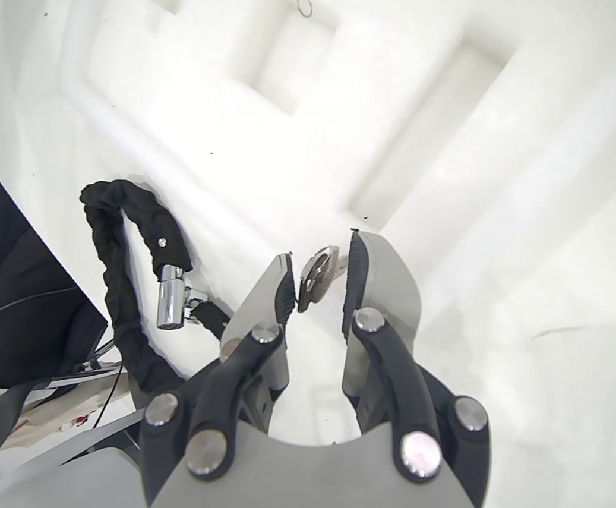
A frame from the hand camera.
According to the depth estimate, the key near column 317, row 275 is 12 cm from the camera.
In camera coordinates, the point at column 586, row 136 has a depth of 10 cm.
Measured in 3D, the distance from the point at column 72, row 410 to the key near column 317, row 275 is 98 cm.
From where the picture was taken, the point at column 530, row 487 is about 16 cm away.
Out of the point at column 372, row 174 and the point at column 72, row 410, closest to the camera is the point at column 372, row 174.
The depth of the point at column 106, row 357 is 81 cm.
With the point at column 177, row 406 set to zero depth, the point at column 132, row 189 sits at 16 cm.
